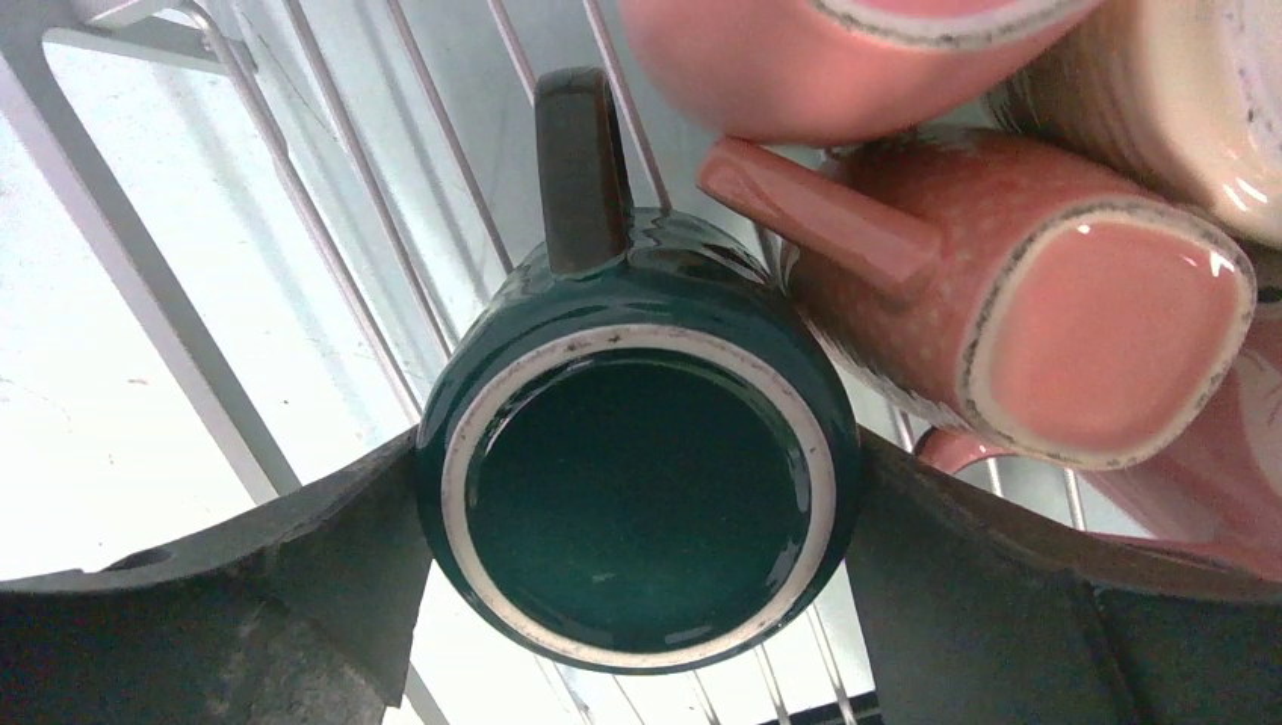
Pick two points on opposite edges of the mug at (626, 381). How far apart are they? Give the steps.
True span ≈ 7.2 cm
Edge pixels: (472, 328), (861, 462)
Span in the image = sqrt((861 - 472)^2 + (462 - 328)^2) = 411 px
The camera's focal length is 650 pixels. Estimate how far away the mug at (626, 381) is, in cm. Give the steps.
Depth = focal length * true span / span in the image = 650 * 7.2 / 411 = 11.4 cm
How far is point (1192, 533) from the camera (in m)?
0.125
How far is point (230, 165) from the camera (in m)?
0.220
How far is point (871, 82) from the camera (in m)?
0.086
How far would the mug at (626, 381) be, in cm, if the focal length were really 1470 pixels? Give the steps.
Depth = focal length * true span / span in the image = 1470 * 7.2 / 411 = 25.8 cm
